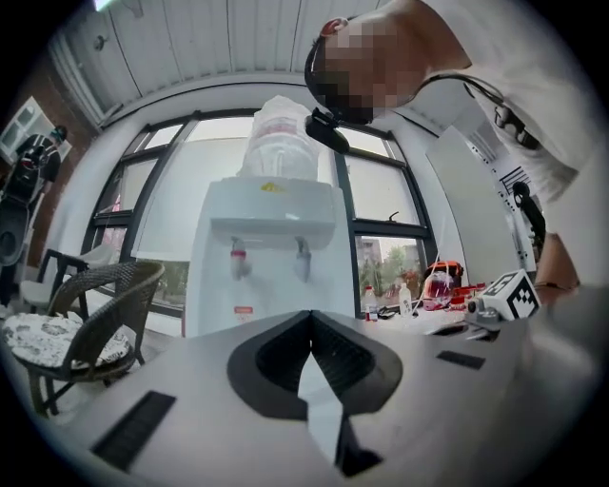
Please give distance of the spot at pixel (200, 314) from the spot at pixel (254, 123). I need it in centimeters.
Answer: 60.7
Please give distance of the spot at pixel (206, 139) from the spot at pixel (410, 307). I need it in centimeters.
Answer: 213.5
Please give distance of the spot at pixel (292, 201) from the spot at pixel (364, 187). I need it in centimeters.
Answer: 109.9
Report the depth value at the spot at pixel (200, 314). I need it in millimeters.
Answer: 192
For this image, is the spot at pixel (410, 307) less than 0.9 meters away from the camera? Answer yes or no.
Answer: yes
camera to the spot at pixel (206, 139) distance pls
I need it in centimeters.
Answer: 108.8
